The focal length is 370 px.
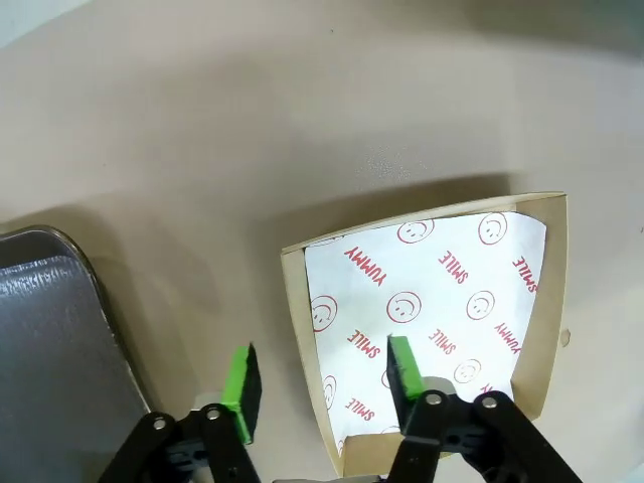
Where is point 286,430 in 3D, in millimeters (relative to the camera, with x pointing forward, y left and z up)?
(197, 21, -109)

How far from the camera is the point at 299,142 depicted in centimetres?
15.3

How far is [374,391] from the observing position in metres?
0.191

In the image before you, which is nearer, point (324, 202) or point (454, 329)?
point (324, 202)

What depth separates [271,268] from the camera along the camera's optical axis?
16.8cm

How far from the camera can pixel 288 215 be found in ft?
0.531

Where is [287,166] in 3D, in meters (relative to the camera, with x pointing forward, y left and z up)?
(0.156, 0.015, 0.035)

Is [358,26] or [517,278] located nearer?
[358,26]

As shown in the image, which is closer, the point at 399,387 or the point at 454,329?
the point at 399,387

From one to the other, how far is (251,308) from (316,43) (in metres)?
0.126

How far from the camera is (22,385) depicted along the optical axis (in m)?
0.171

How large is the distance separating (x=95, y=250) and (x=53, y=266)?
28mm

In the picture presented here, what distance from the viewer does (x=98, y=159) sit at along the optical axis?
0.146 metres

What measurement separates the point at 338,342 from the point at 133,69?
0.165m

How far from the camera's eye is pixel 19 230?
128 mm

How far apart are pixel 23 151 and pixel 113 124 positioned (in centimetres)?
5.9

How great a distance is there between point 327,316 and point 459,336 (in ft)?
0.248

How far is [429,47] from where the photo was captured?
0.478 ft

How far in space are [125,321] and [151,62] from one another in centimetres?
12.8

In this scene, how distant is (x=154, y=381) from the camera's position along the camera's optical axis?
180 millimetres

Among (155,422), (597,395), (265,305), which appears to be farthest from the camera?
(597,395)

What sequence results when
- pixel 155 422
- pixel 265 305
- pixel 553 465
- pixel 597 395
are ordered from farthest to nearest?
pixel 597 395 → pixel 265 305 → pixel 155 422 → pixel 553 465

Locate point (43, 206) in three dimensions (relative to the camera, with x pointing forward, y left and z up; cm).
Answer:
(14.8, 14.2, 2.0)
